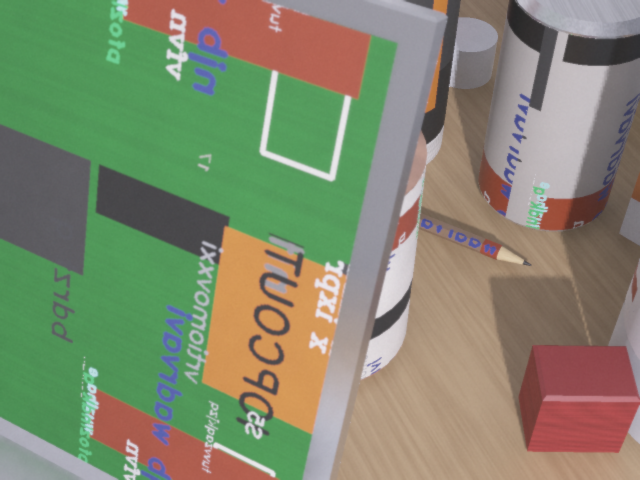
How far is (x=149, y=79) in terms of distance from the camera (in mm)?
293

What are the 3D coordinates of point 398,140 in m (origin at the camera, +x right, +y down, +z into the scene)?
(0.021, -0.027, 0.264)

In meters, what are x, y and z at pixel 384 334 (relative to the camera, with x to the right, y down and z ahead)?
(0.027, 0.039, 0.405)

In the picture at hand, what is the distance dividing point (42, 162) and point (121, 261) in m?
0.042

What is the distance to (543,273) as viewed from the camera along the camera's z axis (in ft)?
1.536

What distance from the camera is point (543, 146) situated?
1.462ft

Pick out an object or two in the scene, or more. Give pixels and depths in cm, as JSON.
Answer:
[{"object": "cap", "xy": [473, 53], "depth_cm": 54.8}]

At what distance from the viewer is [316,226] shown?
0.285m

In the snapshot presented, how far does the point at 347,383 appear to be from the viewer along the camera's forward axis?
302 mm

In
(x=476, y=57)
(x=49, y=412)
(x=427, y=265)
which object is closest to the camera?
(x=49, y=412)

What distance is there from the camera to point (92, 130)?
0.310 metres

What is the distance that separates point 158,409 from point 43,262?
65 millimetres

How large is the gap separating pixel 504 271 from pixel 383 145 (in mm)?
218

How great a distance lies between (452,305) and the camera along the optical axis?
1.488ft

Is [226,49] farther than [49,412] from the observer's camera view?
No

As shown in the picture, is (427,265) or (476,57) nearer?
(427,265)

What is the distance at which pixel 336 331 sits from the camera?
296 millimetres

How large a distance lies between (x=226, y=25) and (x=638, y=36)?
205mm
